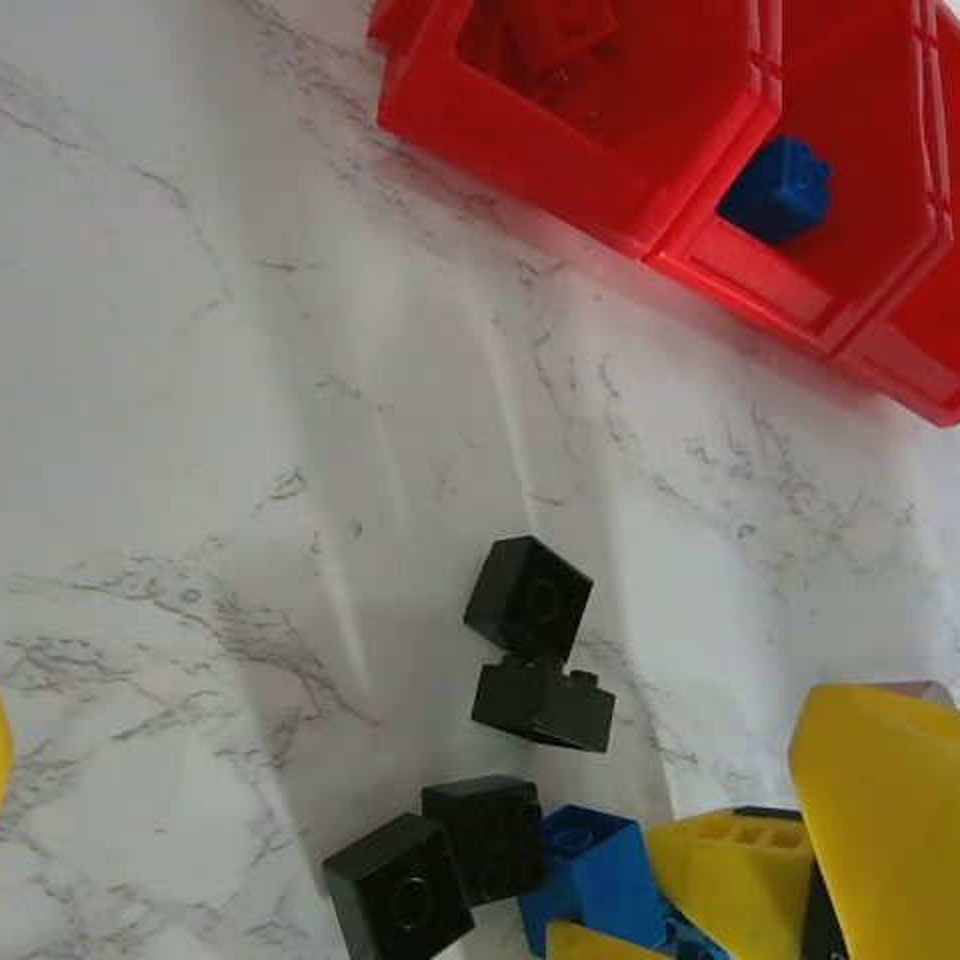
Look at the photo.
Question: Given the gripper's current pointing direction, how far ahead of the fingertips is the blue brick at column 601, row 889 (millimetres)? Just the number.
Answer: 77

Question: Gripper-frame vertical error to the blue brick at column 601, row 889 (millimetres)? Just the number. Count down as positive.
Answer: 153

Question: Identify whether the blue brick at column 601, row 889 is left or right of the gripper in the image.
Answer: right

